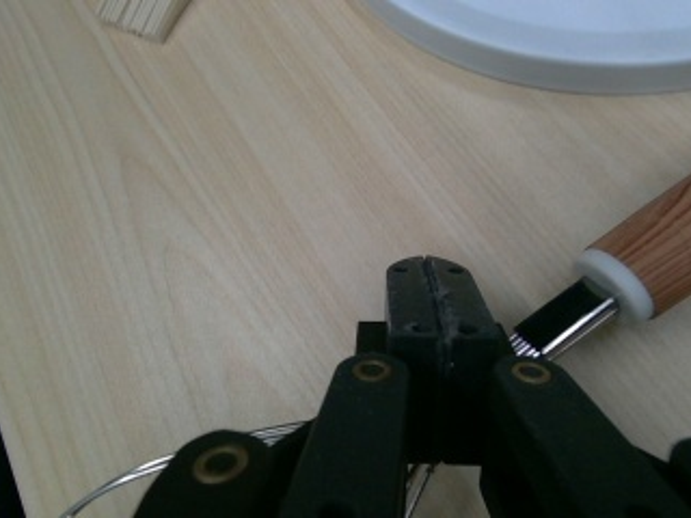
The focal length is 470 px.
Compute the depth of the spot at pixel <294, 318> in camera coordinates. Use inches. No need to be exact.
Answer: approximately 5 inches
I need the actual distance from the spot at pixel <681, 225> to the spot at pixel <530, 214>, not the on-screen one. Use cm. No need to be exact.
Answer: approximately 4 centimetres
